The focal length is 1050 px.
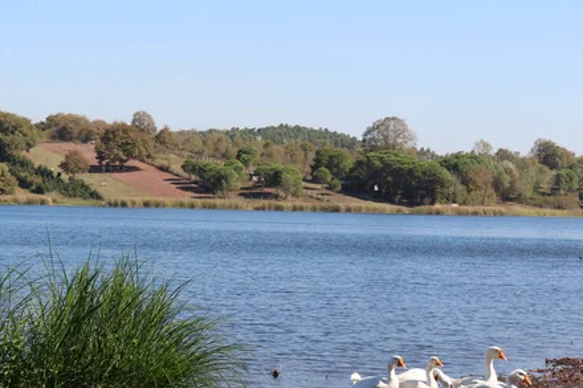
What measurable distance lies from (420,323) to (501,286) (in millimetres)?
14489

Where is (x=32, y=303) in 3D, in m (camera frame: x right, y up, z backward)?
(-2.57, -1.09, -10.45)

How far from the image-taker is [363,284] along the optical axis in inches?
1575

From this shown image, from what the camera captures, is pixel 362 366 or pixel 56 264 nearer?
pixel 362 366

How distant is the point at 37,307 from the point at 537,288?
3287cm

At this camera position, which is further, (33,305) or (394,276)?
(394,276)

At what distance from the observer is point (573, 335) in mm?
26166

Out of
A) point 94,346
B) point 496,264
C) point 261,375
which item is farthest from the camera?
point 496,264

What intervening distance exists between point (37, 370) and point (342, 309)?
827 inches

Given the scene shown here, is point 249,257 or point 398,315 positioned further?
point 249,257

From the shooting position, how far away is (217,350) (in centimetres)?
1048

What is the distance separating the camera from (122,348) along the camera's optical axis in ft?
32.4

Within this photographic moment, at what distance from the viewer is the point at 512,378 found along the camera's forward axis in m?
15.0

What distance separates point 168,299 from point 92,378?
3.86ft

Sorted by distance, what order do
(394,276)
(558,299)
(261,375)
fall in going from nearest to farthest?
(261,375) → (558,299) → (394,276)

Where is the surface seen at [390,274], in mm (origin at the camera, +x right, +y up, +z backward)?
(4311, -3531, -45804)

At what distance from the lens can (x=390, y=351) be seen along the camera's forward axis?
2204cm

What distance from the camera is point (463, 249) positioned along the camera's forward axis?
6945 cm

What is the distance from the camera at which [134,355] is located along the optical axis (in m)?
9.82

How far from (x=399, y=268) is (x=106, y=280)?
134 ft

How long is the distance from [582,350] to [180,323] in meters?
15.2

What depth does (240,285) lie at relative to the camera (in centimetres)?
3624

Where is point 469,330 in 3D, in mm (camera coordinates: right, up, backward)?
(4474, -3427, -26299)
